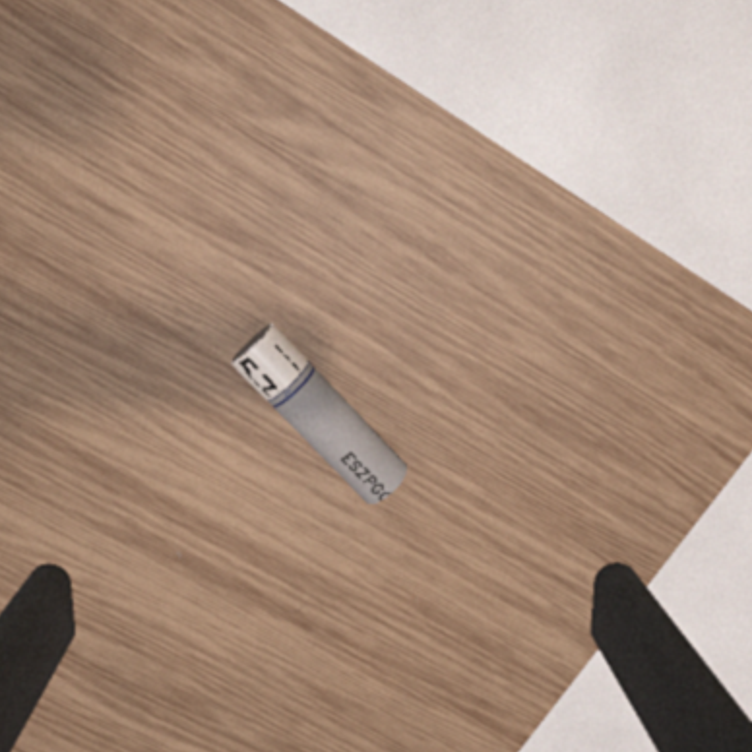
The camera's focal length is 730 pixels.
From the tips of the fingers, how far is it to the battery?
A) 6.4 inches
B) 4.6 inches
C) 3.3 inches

B

